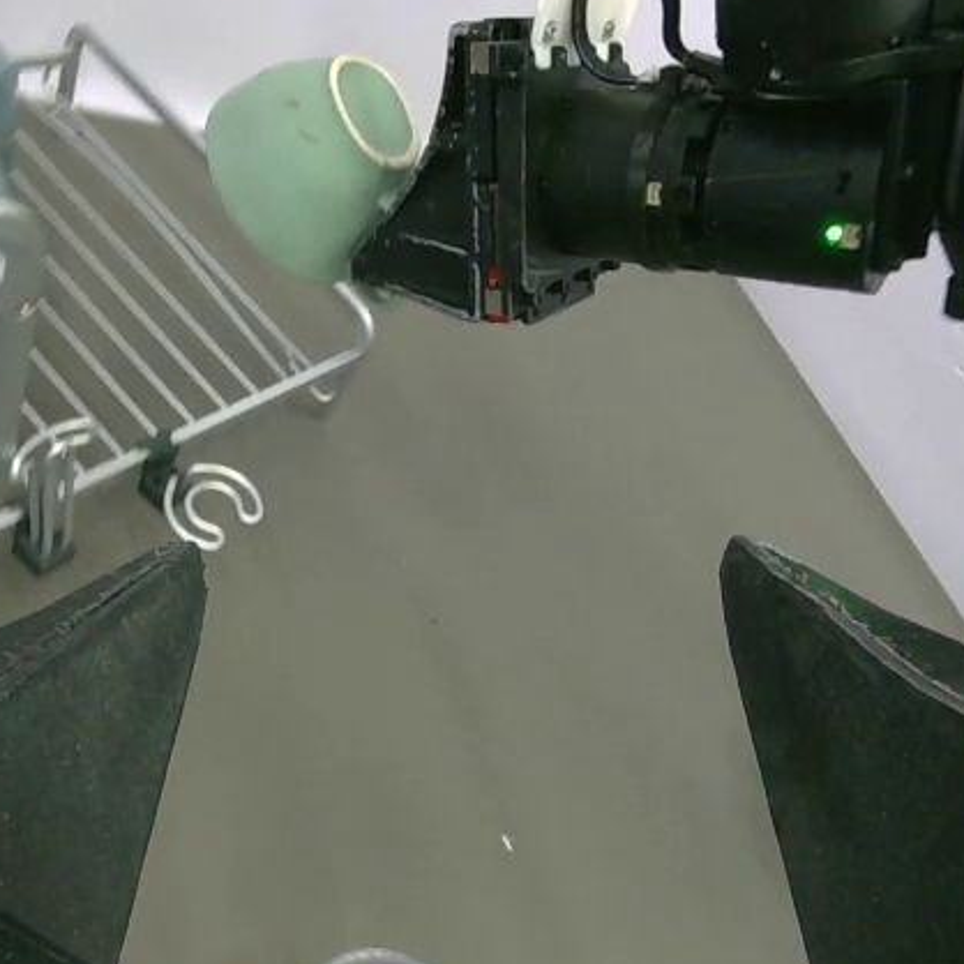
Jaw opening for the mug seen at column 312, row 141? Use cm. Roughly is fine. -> That'd be about 8 cm.
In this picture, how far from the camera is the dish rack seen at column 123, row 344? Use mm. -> The camera is 557 mm from the dish rack seen at column 123, row 344.
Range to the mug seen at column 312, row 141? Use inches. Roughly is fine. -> That's 14 in.
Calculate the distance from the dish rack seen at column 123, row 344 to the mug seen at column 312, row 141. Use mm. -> It comes to 266 mm.
